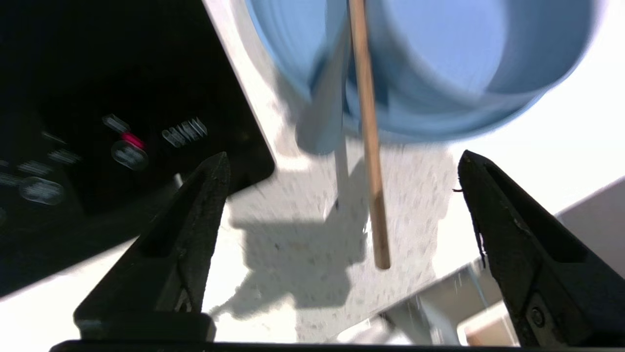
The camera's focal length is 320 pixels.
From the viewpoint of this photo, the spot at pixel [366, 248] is 0.189 m away.
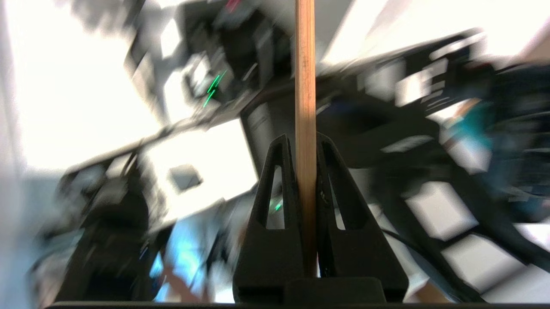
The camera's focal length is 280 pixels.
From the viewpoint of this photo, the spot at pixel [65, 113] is 0.858 m away.
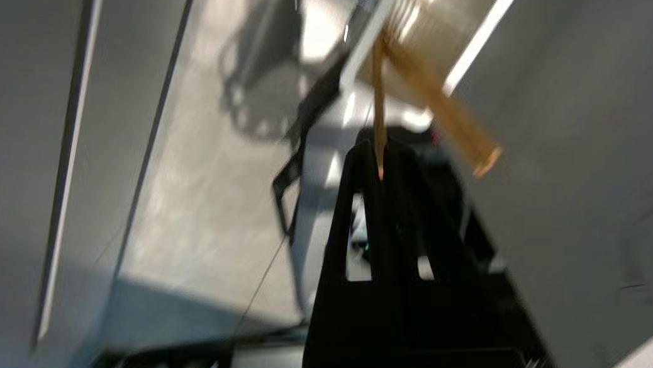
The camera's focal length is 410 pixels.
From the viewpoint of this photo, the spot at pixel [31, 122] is 0.383 m away.
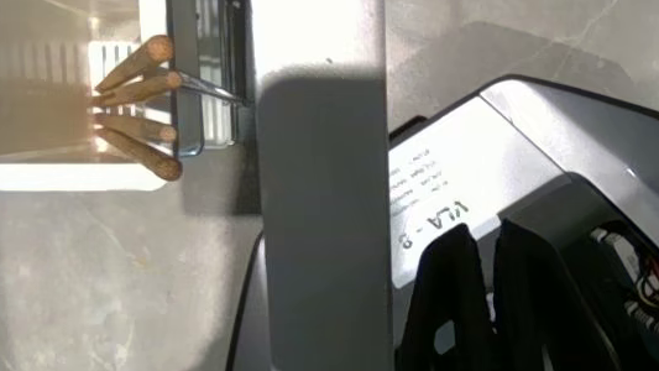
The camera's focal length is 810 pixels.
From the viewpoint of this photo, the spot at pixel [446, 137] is 0.665 m away.
